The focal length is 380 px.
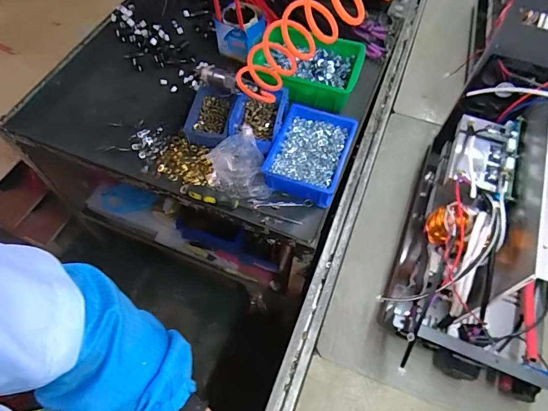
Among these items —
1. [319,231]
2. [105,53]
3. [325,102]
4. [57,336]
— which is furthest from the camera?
[105,53]

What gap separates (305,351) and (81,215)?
0.911 metres

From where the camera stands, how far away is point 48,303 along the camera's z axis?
27.6 centimetres

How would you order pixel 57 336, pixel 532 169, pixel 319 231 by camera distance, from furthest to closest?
pixel 319 231 → pixel 532 169 → pixel 57 336

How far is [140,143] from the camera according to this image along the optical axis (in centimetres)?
82.9

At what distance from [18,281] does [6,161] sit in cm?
112.5

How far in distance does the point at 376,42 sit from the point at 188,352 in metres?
0.909

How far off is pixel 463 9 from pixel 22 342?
1262 millimetres

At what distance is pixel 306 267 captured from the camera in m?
0.816

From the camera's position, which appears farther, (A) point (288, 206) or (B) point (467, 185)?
(A) point (288, 206)

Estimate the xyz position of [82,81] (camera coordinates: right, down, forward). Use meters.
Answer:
(-0.487, -0.314, 0.961)

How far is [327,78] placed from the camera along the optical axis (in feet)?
2.999

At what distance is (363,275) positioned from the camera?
700 millimetres

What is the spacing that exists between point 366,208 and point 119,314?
0.568m

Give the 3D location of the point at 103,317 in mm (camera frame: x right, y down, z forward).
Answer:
(-144, 94, 318)

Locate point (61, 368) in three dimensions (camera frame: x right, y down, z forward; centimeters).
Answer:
(-15.9, 12.2, 28.1)

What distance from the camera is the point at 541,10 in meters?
0.574

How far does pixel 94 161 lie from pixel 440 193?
0.703 metres

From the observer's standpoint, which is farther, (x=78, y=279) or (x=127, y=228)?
(x=127, y=228)

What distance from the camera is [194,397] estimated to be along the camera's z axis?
0.367 meters

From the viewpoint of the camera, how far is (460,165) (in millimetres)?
639

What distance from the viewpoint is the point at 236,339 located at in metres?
1.254
